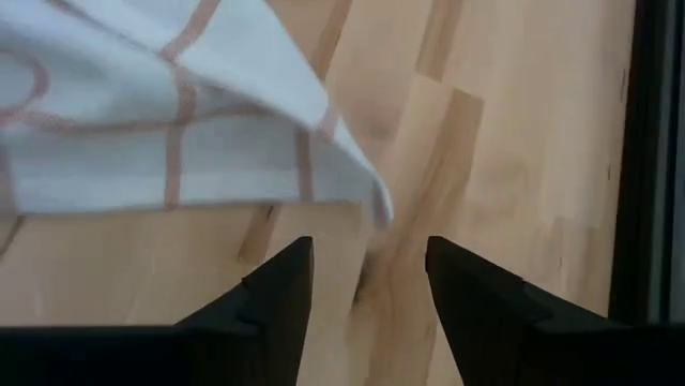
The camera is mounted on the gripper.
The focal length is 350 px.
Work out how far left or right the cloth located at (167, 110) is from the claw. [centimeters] 8.0cm to the left
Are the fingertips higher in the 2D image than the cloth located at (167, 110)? no
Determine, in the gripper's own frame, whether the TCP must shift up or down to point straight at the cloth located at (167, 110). up
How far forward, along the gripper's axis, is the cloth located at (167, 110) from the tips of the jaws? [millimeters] 45mm
